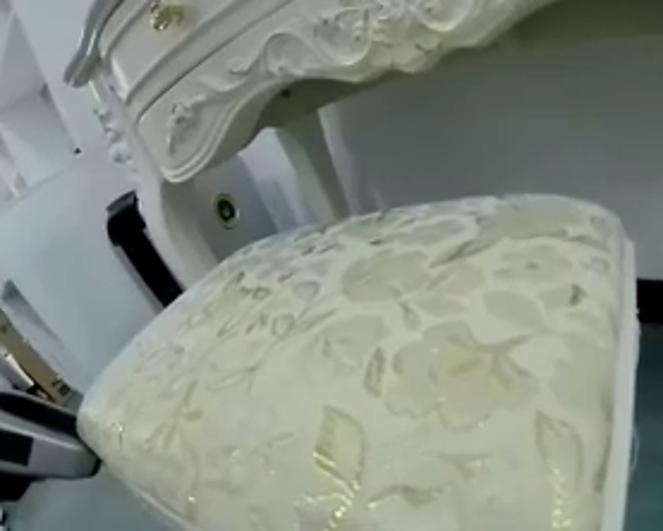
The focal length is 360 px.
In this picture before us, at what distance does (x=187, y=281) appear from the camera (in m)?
0.615

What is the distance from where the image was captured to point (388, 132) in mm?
773

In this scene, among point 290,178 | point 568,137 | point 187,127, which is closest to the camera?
point 187,127

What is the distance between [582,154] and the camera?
550 mm

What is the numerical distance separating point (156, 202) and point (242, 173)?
36.9 cm

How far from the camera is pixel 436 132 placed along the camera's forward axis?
70.9 cm

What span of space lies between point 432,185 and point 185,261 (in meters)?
0.484

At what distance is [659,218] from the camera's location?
49.2cm

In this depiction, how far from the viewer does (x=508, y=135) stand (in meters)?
0.623

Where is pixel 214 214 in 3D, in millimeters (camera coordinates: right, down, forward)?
(-241, -111, 814)

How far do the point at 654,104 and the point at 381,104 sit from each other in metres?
0.484

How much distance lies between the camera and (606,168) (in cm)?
53.0

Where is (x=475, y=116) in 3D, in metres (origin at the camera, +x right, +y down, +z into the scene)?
(0.237, -0.283, 0.646)

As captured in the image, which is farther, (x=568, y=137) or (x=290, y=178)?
(x=290, y=178)

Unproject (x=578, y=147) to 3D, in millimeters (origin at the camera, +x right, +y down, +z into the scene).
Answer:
(393, -234, 551)

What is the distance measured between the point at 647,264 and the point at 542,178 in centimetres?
26.1

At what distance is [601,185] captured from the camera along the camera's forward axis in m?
0.545

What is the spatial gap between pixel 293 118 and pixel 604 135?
0.548 metres

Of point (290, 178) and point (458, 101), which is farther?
point (290, 178)

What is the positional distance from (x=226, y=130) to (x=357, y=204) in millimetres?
535

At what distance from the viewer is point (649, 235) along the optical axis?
515 millimetres

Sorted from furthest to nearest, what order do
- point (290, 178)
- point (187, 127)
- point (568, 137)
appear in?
point (290, 178)
point (568, 137)
point (187, 127)
